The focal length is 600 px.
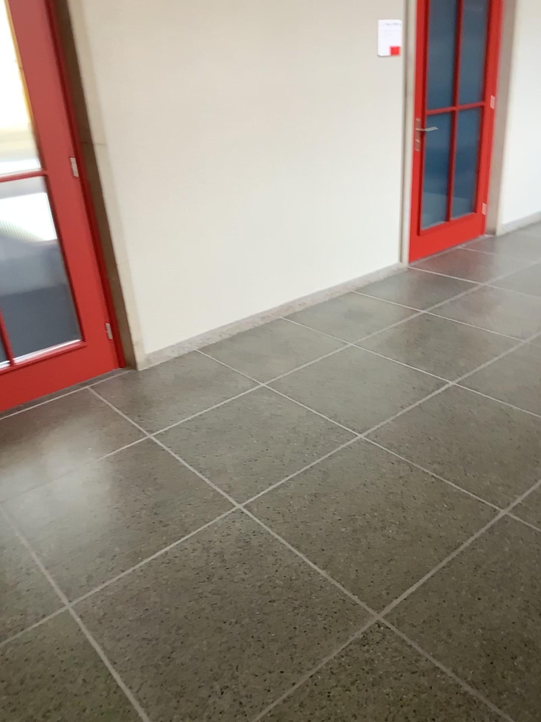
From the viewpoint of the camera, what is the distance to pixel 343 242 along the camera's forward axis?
13.8 ft

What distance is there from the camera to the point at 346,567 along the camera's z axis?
77.4 inches

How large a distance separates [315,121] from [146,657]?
10.3 feet

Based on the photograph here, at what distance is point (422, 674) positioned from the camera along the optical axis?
1.60 meters

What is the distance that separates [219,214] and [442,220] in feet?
7.28

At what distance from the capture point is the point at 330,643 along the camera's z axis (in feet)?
5.59

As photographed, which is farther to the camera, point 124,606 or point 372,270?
point 372,270

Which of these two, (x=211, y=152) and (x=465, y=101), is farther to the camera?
(x=465, y=101)

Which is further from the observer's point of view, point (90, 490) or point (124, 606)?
point (90, 490)

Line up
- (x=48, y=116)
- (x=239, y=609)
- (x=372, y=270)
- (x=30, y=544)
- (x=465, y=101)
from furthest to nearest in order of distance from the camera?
(x=465, y=101), (x=372, y=270), (x=48, y=116), (x=30, y=544), (x=239, y=609)

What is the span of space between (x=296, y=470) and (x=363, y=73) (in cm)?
275

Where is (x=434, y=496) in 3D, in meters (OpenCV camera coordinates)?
(0.61, 0.52, 2.26)

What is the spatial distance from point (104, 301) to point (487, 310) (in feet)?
7.78

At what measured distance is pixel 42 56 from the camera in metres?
2.68

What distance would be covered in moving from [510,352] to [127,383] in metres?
2.09

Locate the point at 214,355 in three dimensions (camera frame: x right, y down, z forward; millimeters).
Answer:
(-336, -21, 3500)

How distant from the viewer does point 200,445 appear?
266 cm

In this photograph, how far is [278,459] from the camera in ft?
8.29

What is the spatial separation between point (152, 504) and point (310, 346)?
1514mm

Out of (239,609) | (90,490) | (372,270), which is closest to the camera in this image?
(239,609)

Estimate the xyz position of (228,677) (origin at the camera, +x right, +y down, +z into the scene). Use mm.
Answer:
(-118, 866, 1633)

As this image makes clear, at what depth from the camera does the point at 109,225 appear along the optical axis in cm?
307

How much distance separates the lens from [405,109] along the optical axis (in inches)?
167
